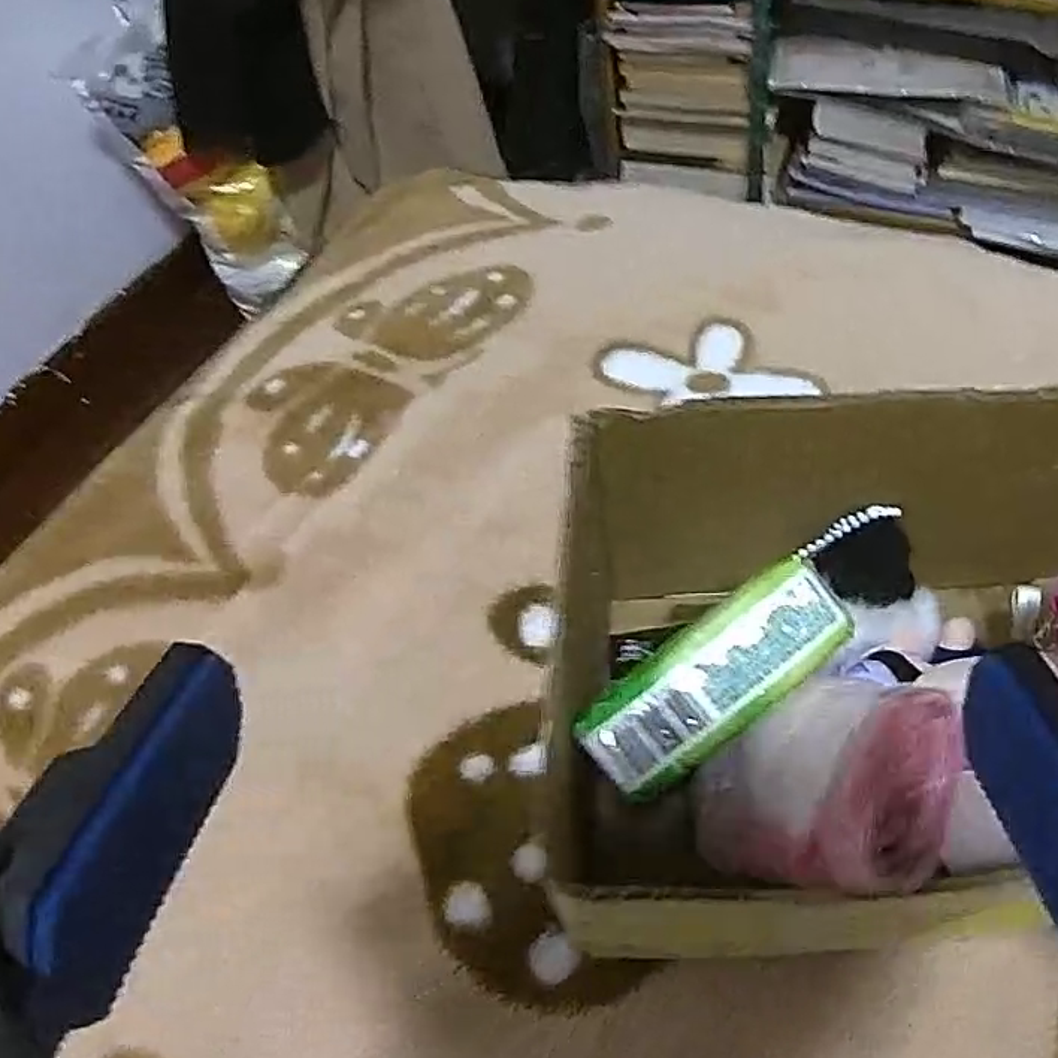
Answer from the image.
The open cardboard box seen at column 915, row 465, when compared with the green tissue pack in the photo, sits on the right.
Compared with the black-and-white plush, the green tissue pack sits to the left in the photo.
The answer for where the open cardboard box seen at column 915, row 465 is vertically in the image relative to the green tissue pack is up.
